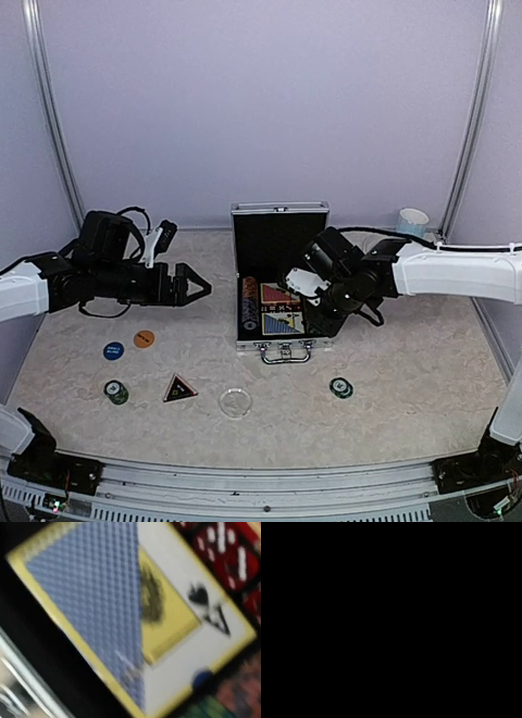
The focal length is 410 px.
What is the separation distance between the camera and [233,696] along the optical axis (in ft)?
0.52

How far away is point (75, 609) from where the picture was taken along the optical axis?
0.16 metres

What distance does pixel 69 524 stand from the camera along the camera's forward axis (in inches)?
6.64

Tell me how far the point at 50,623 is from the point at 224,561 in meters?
0.08

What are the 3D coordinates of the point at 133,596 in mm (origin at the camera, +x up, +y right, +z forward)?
(10, 1, 168)

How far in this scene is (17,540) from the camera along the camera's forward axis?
0.545 feet

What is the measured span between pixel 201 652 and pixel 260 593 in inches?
1.66

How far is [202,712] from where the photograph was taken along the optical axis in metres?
0.16

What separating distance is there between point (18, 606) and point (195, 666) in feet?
0.25

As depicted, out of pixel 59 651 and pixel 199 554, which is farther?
pixel 199 554

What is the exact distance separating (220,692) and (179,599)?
0.139ft

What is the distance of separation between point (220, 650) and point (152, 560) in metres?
0.05

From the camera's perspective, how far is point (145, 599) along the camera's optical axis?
16.9cm

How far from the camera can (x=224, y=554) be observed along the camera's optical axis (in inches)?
7.27

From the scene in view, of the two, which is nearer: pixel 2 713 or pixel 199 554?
pixel 2 713

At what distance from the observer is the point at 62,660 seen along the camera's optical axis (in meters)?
0.16

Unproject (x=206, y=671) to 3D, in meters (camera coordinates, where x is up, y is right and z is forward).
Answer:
(-0.022, 0.032, 0.169)

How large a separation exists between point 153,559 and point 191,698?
60mm

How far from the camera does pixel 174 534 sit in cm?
17.5

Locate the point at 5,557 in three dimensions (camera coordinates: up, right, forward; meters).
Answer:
(0.026, -0.051, 0.163)
